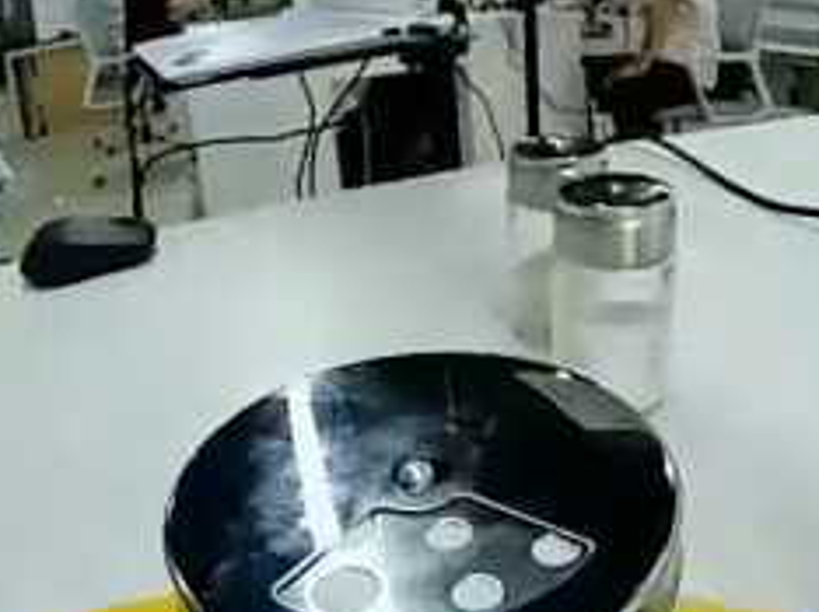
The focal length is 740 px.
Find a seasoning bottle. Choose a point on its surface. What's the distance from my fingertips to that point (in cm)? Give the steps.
Where the fingertips would meet: at (500, 571), depth: about 12.8 cm
Seasoning bottle: at (610, 222), depth: about 24.4 cm
Ahead = object depth - fingertip depth = 24.4 - 12.8 = 11.6 cm
Right of the fingertips: about 4.6 cm
Down from the fingertips: about -7.2 cm
Straight-line distance = sqrt(ahead^2 + right^2 + down^2) = sqrt(11.6^2 + 4.6^2 + (-7.2)^2) = 14.4 cm
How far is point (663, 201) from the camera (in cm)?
24.6
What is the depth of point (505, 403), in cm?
8.9
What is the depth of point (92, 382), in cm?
32.6
